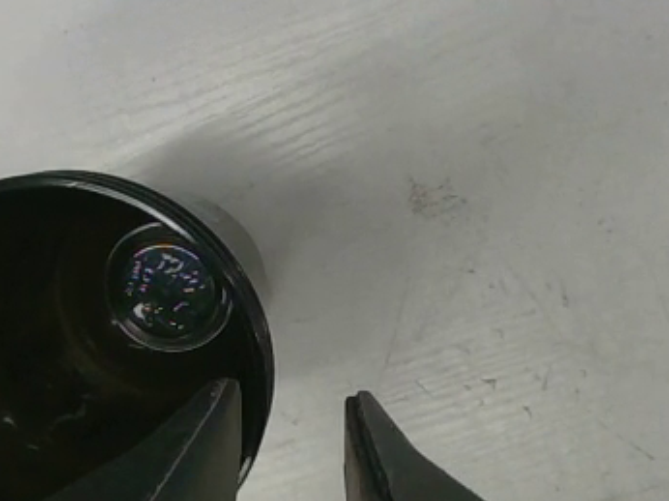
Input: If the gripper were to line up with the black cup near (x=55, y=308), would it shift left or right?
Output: left
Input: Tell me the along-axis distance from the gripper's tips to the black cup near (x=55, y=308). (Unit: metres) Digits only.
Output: 0.067
